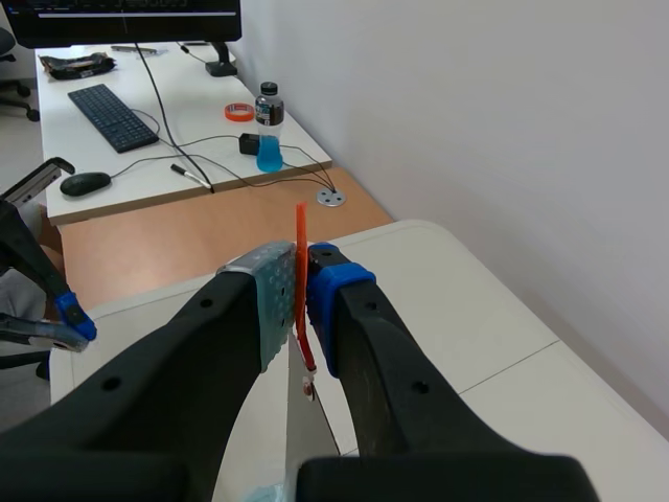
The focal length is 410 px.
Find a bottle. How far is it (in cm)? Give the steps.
Location: (268, 104)
Endpoints: (269, 82), (269, 172)
Span in the image = 172 - 82 = 90 px
Actual span: about 22.2 cm
Distance = focal length * actual span / span in the image = 410 * 22.2 / 90 = 101.1 cm
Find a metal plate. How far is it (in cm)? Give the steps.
Location: (332, 199)
Endpoints: (316, 195), (345, 200)
Span in the image = sqrt((345 - 316)^2 + (200 - 195)^2) = 29 px
Actual span: about 7.3 cm
Distance = focal length * actual span / span in the image = 410 * 7.3 / 29 = 103.2 cm
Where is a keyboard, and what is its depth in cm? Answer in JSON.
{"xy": [121, 128], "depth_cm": 111.0}
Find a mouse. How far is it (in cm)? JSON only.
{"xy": [82, 183], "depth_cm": 91.3}
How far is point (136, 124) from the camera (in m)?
1.130
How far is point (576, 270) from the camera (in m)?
0.610
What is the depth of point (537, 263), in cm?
66.7
